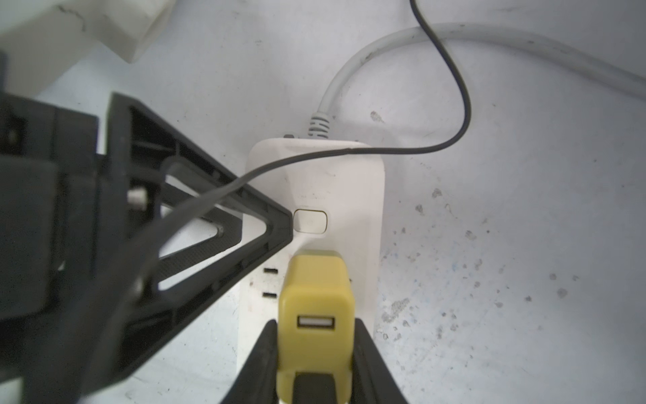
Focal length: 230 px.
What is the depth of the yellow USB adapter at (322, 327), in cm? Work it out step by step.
Physical size ~ 2.5 cm
Edges: (277, 327), (354, 328)
Size in the image = sqrt((354 - 277)**2 + (328 - 327)**2) = 77 px
Depth = focal length * physical size / size in the image = 230 * 2.5 / 77 = 7.5 cm
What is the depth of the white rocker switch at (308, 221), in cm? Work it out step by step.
Physical size ~ 1.8 cm
Edges: (293, 220), (327, 223)
Size in the image = sqrt((327 - 293)**2 + (223 - 220)**2) = 34 px
Depth = focal length * physical size / size in the image = 230 * 1.8 / 34 = 12.2 cm
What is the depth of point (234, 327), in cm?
15.5
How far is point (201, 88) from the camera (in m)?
0.150
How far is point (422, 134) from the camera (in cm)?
13.7
